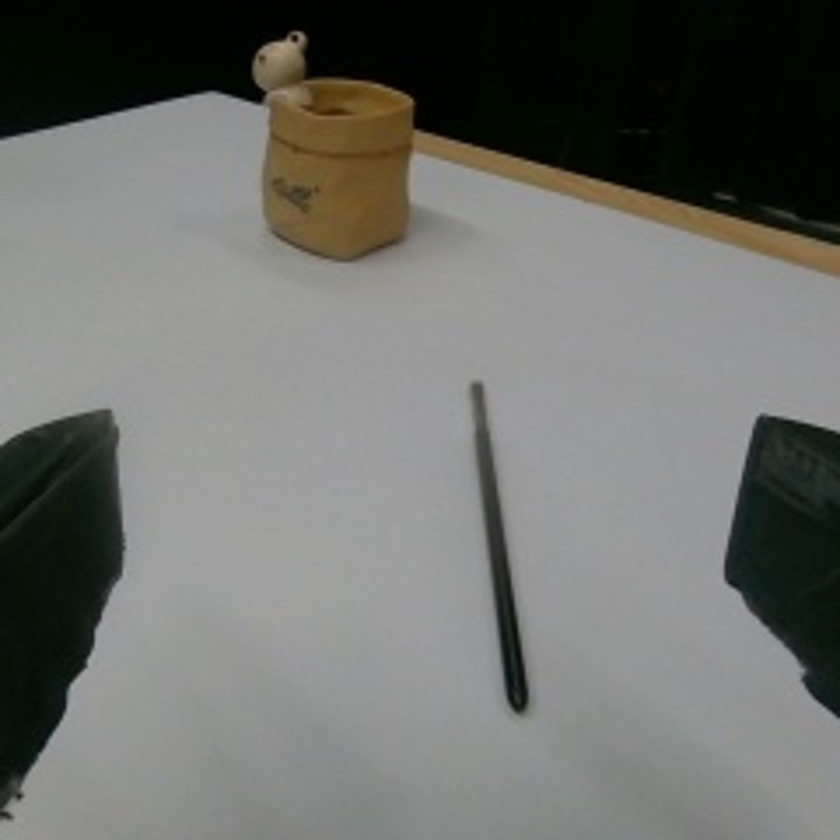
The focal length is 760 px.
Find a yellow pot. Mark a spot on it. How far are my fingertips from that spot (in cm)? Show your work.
Where the fingertips would meet: pixel (408, 463), depth ~ 11.2 cm
Yellow pot: pixel (337, 204), depth ~ 39.4 cm
Ahead = object depth - fingertip depth = 39.4 - 11.2 = 28.2 cm
Right of the fingertips ~ -1.4 cm
Down from the fingertips ~ -11.8 cm
Straight-line distance = sqrt(ahead**2 + right**2 + down**2) = sqrt(28.2**2 + (-1.4)**2 + (-11.8)**2) = 30.6 cm
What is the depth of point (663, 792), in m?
0.178
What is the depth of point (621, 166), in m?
1.778
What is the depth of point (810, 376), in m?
0.322
